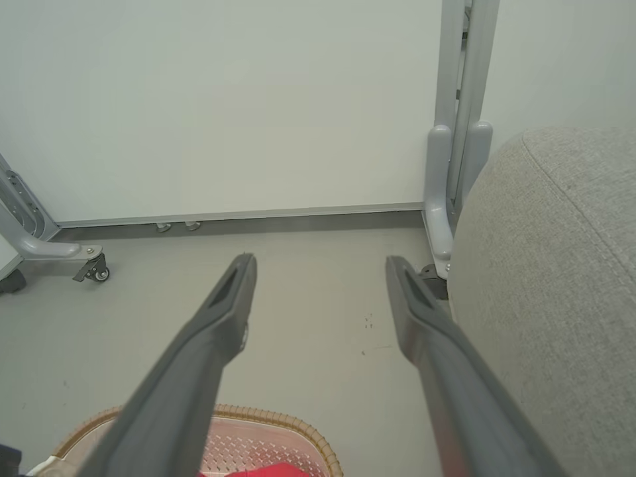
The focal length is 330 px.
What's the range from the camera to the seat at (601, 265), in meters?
0.189 meters from the camera.
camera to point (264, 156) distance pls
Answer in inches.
That's 25.5 inches.
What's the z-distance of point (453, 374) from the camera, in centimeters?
That's 6.8 centimeters.
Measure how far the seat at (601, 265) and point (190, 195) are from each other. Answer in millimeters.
Just about 713 millimeters.
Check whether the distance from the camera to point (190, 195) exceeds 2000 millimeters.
no
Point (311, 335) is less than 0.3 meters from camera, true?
no
